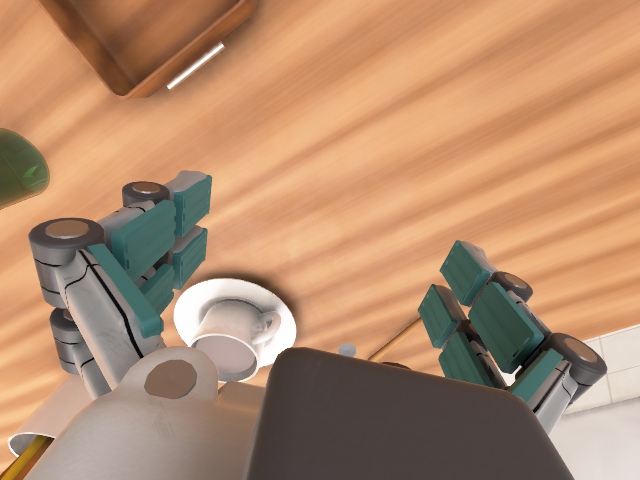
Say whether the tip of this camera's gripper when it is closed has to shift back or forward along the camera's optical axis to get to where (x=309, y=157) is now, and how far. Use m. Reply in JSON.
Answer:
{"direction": "forward", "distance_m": 0.152}

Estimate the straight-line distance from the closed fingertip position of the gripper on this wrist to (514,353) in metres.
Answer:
0.088

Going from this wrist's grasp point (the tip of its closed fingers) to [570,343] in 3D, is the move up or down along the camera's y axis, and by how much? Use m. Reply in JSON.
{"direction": "down", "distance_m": 0.026}

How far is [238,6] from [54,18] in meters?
0.141

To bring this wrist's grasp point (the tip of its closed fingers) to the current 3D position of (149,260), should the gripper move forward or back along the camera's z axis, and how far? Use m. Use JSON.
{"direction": "back", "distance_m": 0.055}

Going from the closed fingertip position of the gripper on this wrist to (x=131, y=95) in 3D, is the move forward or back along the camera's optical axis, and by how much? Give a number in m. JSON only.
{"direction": "forward", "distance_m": 0.092}

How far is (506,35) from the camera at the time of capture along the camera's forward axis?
24.7 cm

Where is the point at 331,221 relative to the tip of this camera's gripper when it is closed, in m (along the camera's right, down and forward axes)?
(0.010, -0.026, 0.186)

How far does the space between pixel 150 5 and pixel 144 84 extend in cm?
6.8

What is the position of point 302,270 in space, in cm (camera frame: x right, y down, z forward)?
(-2.2, 3.9, 37.0)

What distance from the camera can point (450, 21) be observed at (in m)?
0.243

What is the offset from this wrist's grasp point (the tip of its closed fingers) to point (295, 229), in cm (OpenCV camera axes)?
(-3.2, -1.7, 19.3)

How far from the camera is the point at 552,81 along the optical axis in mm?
261

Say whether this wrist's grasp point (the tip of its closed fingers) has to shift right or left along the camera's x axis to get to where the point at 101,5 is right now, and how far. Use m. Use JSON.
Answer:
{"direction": "left", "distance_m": 0.185}

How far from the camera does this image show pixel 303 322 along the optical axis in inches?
16.28

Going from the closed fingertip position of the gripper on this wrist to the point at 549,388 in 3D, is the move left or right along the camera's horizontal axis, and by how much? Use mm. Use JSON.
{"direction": "right", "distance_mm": 53}

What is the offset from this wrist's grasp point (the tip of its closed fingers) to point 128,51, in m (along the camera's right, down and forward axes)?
(-0.173, -0.172, 0.108)

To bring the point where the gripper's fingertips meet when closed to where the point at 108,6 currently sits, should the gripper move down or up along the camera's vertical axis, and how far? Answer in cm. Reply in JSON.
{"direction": "up", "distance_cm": 20.0}

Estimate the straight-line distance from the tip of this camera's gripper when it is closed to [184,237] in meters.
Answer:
0.067

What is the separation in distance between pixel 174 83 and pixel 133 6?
70 mm
